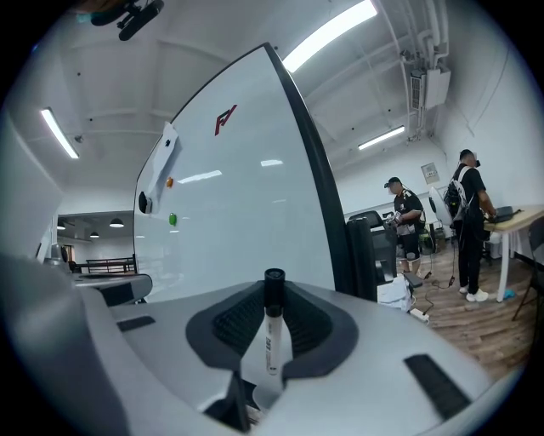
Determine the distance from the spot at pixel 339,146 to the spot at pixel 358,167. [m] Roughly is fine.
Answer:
1.1 m
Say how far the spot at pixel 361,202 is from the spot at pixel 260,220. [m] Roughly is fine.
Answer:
4.8 m
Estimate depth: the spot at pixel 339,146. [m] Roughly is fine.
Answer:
3.5 m
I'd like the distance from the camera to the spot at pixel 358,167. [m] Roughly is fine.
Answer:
3.9 m
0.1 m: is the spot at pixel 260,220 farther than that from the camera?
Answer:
yes
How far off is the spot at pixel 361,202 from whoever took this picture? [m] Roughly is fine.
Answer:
3.9 m
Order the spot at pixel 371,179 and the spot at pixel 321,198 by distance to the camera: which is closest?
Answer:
the spot at pixel 321,198
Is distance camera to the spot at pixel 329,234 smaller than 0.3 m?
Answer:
yes
